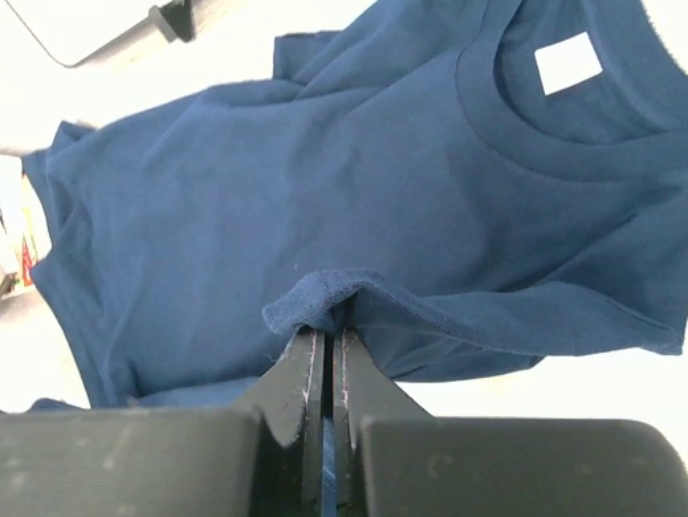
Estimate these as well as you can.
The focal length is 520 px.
what depth is the white neck label at 569,62 at -> 295 millimetres
Who's closer to the camera, the t-shirt at 313,191 or the spot at pixel 479,66? -> the spot at pixel 479,66
Does the gap between the lens and the spot at pixel 268,296 exceed 200 millimetres? -> yes
Give me the range from the camera to the spot at pixel 260,292. -> 409 millimetres
The spot at pixel 522,252 closer than 200 millimetres to the lens? -> no
How distant is the white neck label at 569,62 from the t-shirt at 313,191? -> 183 millimetres
